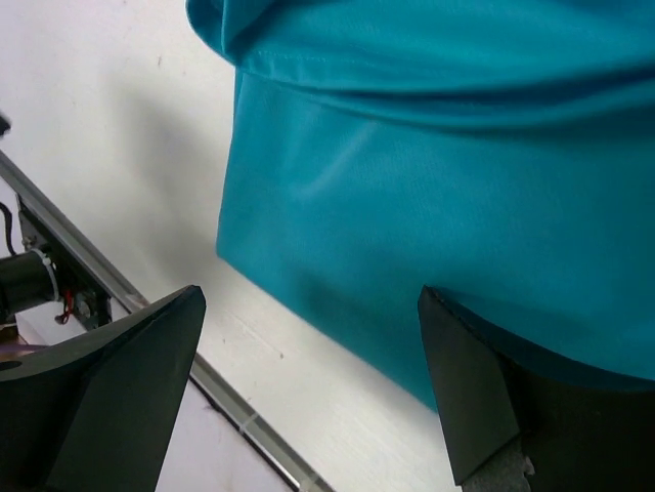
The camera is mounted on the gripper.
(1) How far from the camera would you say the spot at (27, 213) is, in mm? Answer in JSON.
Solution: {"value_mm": 484}
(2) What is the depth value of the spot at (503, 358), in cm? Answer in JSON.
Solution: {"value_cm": 8.3}
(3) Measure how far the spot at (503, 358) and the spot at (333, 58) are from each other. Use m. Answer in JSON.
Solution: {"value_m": 0.120}
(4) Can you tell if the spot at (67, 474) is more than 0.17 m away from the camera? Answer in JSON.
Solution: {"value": false}
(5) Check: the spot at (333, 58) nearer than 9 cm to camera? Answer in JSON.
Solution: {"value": false}
